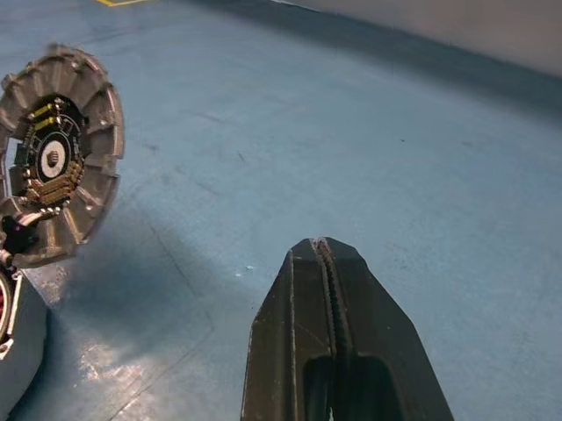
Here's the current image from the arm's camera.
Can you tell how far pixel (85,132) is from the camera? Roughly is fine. 0.14m
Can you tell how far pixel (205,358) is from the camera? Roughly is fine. 0.16m
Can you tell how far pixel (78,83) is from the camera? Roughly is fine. 0.14m
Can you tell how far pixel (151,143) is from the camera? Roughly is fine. 0.28m
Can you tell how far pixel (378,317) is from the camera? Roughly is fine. 0.07m
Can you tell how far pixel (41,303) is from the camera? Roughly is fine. 0.16m
